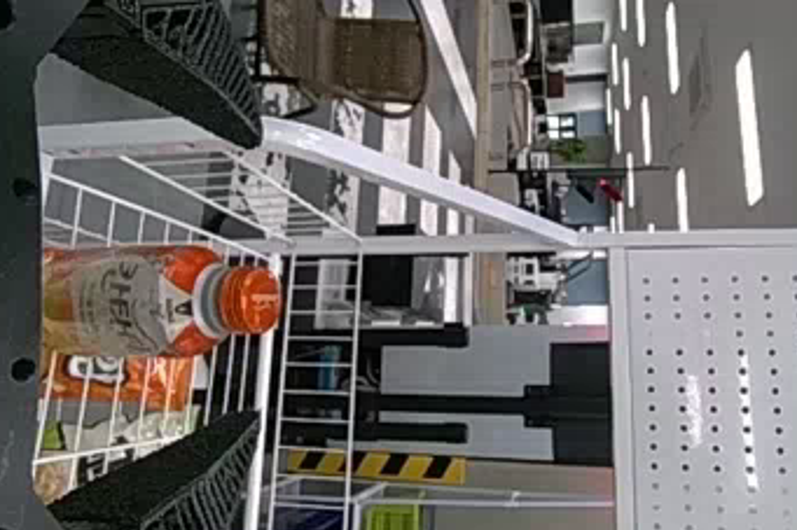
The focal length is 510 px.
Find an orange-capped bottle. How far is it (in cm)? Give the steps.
Position in the image: (139, 300)
Endpoints: (161, 246), (161, 356)
Apparent size = 356 - 246 = 110 px
Physical size: about 6.3 cm
Depth = focal length * physical size / apparent size = 510 * 6.3 / 110 = 29.2 cm
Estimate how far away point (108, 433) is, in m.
0.491
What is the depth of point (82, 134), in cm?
27.6
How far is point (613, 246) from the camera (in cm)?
46.4
